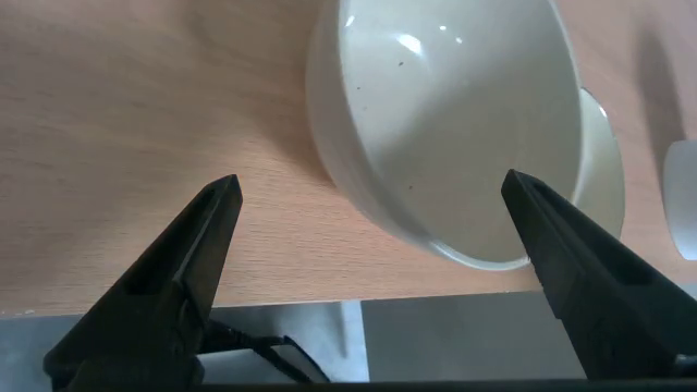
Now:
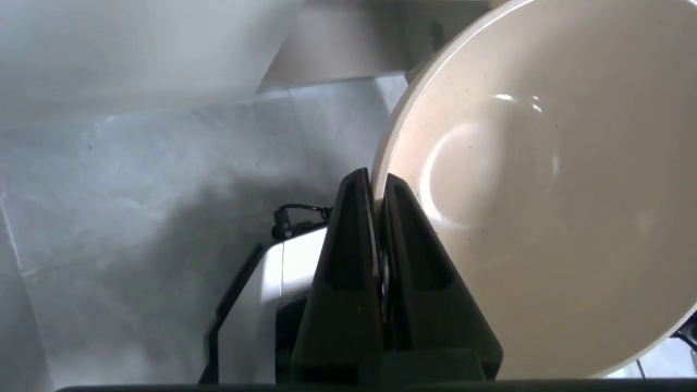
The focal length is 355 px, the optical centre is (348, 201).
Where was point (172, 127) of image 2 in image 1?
hidden
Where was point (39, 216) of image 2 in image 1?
out of view
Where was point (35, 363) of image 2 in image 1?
out of view
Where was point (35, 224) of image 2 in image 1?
out of view
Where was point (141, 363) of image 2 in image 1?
out of view
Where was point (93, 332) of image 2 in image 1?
out of view
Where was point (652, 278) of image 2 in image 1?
out of view
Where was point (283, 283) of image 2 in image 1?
out of view
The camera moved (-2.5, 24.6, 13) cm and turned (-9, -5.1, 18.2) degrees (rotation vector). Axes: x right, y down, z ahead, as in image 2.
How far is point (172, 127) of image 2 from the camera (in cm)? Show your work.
Same point in image 1: hidden, so can't triangulate
Depth by eye ~ 69.8 cm
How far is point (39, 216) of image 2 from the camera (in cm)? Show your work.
Same point in image 1: out of view, so can't triangulate
Depth by eye ~ 59.3 cm
